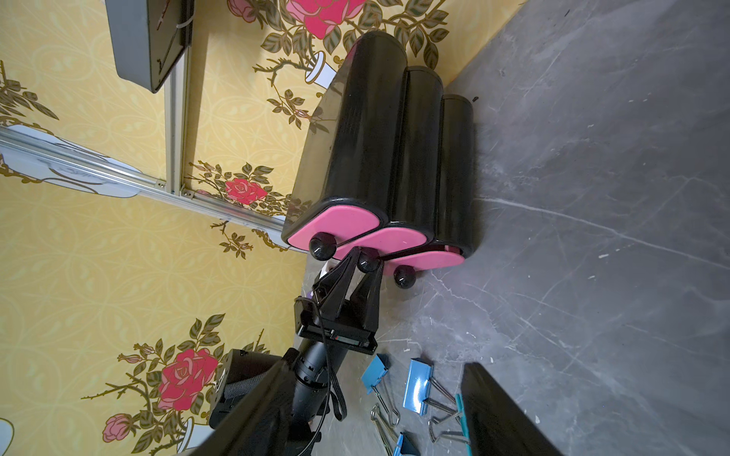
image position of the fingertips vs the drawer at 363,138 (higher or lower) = Lower.
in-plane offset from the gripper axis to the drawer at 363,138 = Left by 0.010 metres; up by 0.052 metres.
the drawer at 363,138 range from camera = 0.237 metres.
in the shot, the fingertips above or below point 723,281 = Below.
